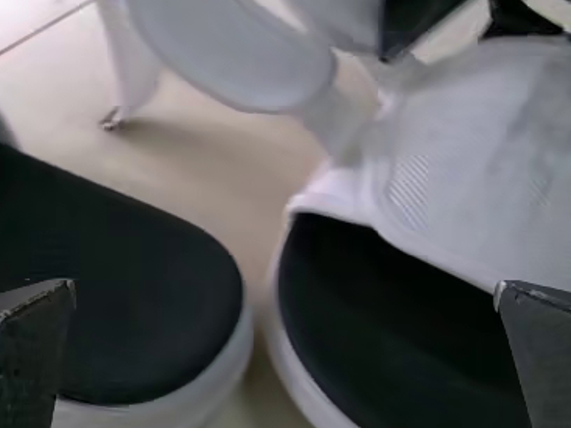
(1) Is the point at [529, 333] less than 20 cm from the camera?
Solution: Yes.
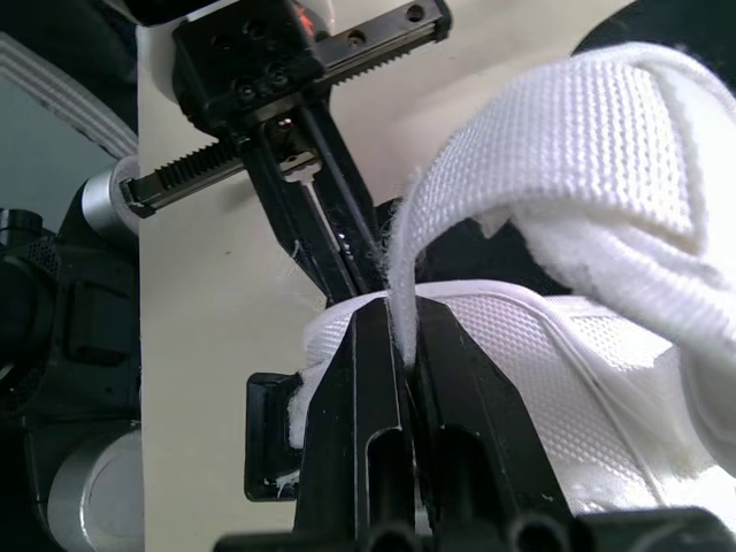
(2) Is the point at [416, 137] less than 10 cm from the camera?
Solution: No.
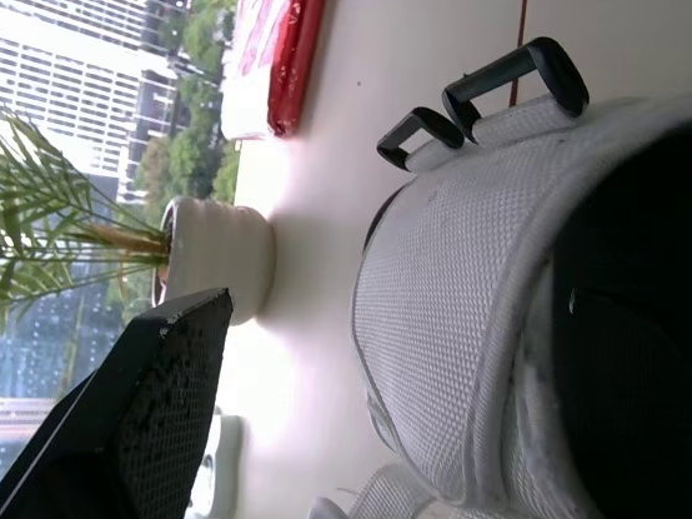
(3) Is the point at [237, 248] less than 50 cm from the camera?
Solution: Yes.
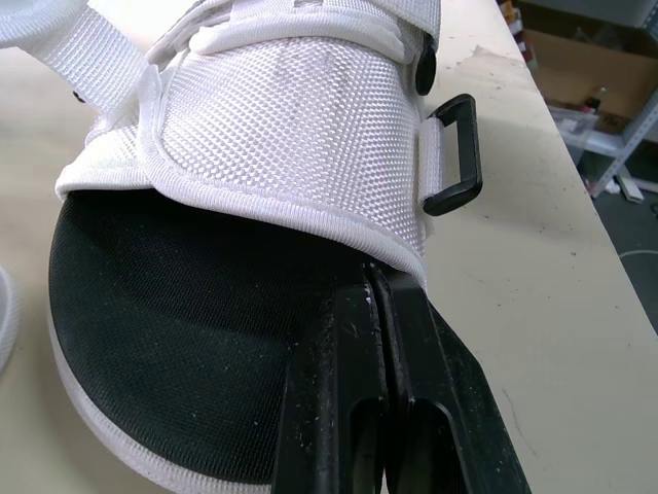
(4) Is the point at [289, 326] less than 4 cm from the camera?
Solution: No.
